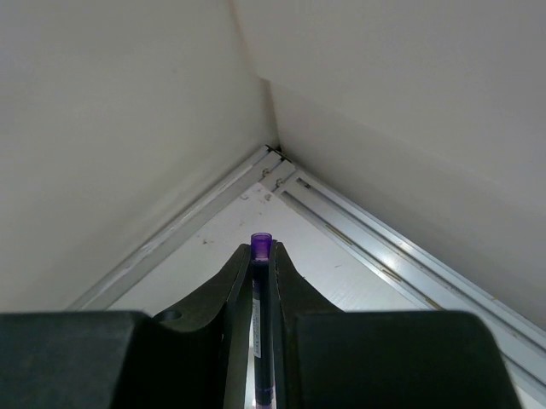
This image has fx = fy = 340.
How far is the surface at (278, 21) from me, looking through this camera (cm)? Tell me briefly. The surface at (278, 21) appears at a camera distance of 31.5 centimeters.
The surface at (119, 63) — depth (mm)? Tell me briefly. The distance between the lens and the surface at (119, 63) is 303 millimeters.
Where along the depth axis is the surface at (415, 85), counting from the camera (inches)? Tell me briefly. The surface at (415, 85) is at a depth of 10.1 inches.
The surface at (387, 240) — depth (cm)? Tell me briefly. The estimated depth of the surface at (387, 240) from the camera is 41.6 centimeters.
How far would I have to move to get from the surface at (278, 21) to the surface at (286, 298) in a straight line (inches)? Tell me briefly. A string stretched from the surface at (278, 21) to the surface at (286, 298) would measure 11.9 inches.
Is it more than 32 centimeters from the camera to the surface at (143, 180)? yes
